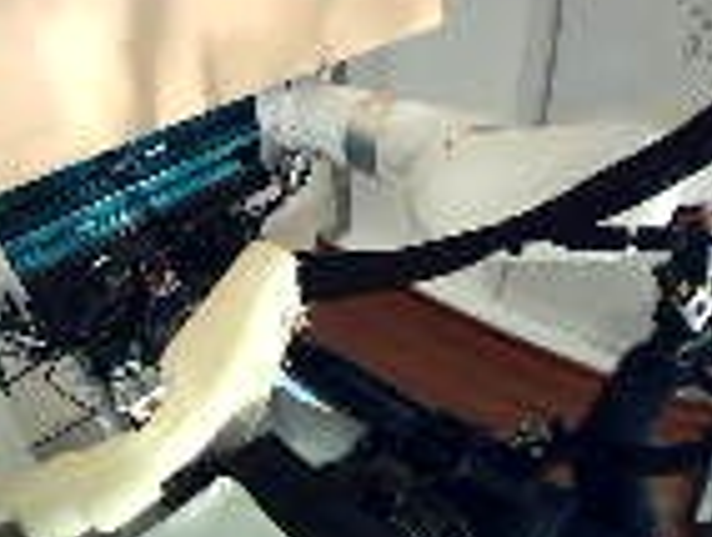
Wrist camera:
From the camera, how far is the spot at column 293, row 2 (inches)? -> Approximately 13.1 inches.
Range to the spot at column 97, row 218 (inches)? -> Approximately 14.0 inches.
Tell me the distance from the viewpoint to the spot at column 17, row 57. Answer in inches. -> Estimated at 6.9 inches.
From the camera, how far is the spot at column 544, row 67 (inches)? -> That's 39.5 inches.
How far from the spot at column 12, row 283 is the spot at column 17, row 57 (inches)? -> It's about 8.9 inches.
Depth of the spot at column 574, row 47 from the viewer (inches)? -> Depth: 35.5 inches.
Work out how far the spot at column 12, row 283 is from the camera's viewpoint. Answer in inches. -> The camera is 11.8 inches from the spot at column 12, row 283.
